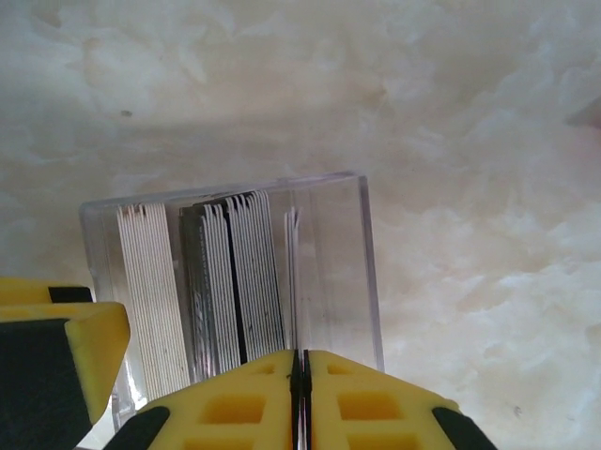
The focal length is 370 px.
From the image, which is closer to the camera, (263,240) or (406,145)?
(263,240)

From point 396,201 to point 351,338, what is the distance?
0.073m

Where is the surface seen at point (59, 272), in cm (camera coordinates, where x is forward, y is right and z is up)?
(17.7, -11.7, -2.1)

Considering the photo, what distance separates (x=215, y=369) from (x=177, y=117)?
0.388ft

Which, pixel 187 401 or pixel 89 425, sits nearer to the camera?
pixel 187 401

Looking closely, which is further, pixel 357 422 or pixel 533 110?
pixel 533 110

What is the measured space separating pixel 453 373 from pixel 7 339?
0.613 feet

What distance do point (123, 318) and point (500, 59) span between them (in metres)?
0.204

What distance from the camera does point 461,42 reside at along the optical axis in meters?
0.177

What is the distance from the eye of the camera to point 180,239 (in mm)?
124

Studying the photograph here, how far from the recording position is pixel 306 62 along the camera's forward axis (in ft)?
0.572

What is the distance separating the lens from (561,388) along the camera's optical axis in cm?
19.3

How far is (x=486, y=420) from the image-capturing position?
192 millimetres

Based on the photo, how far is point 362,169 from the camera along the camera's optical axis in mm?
180

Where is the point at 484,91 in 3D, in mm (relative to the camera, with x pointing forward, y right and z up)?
(179, 90, 67)

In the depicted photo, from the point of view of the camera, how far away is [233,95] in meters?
0.174

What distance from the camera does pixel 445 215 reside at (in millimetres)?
183

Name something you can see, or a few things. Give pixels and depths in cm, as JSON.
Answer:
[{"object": "upright credit cards", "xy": [235, 281], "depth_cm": 11.1}]
